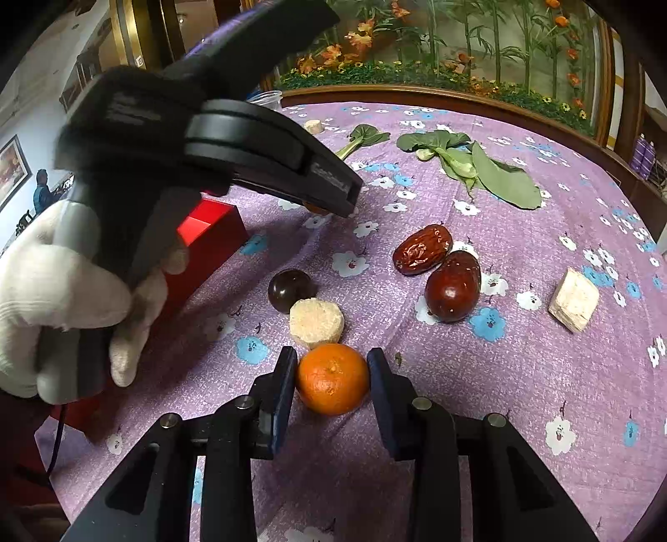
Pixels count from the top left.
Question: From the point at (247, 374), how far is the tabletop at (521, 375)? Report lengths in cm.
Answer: Taking depth into account, the point at (247, 374) and the tabletop at (521, 375) are 15.8 centimeters apart.

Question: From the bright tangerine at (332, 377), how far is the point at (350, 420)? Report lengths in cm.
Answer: Taking depth into account, the bright tangerine at (332, 377) and the point at (350, 420) are 3.1 centimeters apart.

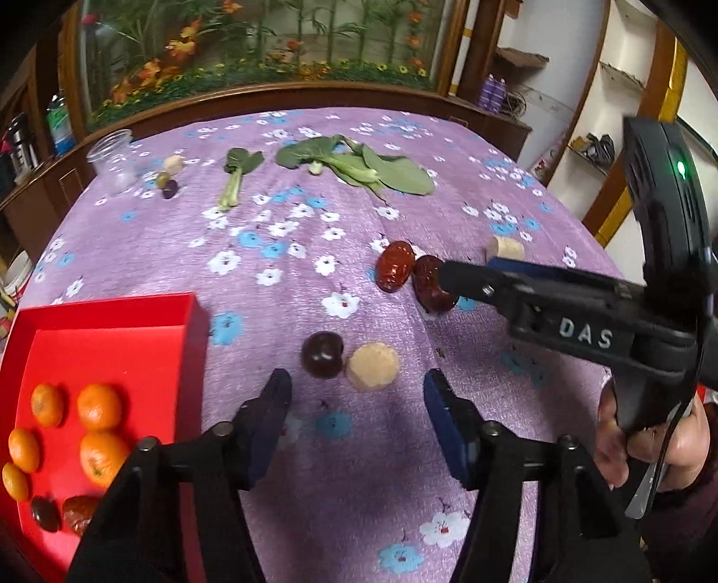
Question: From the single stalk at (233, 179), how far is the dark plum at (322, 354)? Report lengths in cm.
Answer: Taking depth into account, the single stalk at (233, 179) and the dark plum at (322, 354) are 25.1 centimeters apart.

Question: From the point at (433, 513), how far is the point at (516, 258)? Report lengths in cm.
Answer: Taking depth into account, the point at (433, 513) and the point at (516, 258) are 22.0 centimeters apart.

